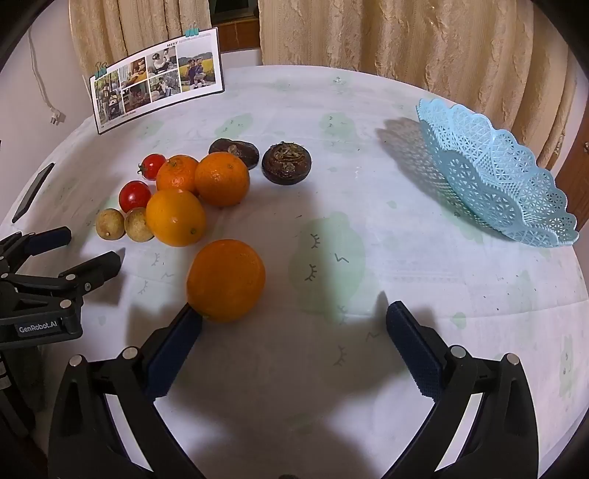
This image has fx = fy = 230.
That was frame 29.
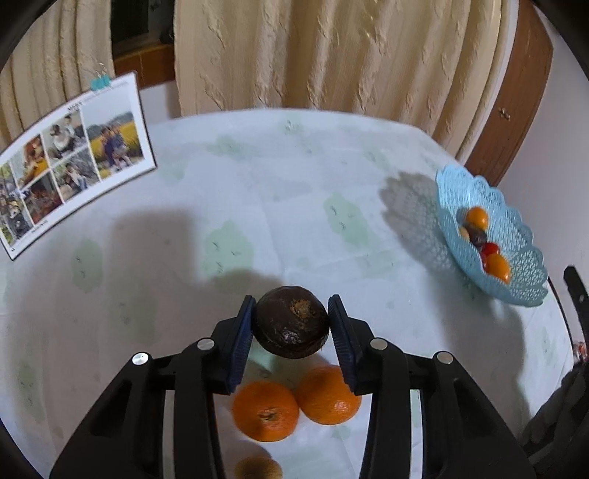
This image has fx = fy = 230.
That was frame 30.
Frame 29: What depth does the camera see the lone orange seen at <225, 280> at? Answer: around 9.6 cm
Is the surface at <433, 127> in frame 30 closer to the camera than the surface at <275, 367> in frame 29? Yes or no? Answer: no
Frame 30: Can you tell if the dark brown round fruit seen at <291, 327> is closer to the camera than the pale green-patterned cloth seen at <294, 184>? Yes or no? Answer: yes
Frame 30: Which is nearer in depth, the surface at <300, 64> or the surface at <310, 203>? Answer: the surface at <310, 203>
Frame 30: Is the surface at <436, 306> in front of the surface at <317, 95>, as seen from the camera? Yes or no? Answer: yes
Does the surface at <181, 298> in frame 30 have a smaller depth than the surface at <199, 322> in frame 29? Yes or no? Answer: no
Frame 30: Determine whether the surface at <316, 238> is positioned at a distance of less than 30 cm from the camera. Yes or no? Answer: yes
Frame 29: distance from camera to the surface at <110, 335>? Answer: around 10.0 cm
